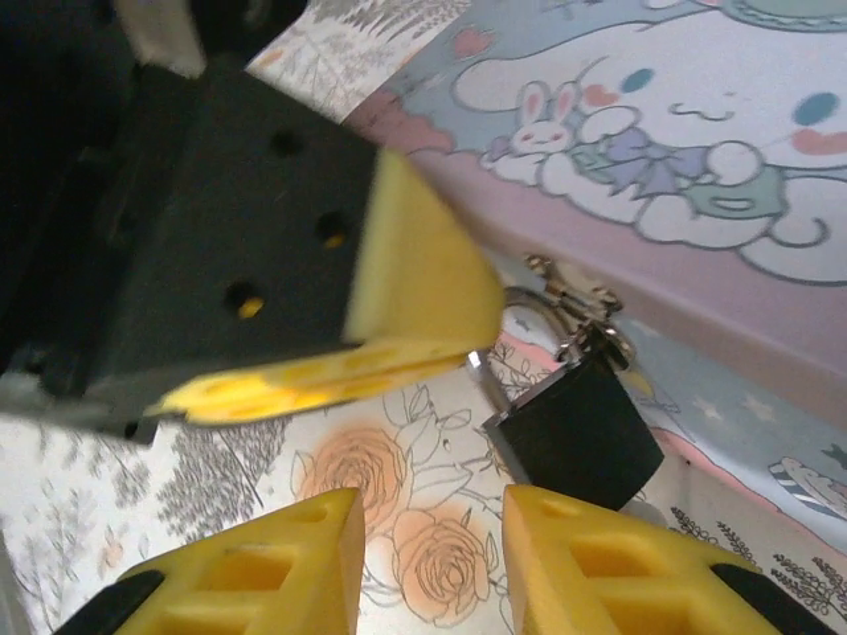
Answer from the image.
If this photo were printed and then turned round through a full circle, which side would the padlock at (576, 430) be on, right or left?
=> Right
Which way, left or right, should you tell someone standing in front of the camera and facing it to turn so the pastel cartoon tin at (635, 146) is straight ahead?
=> Left
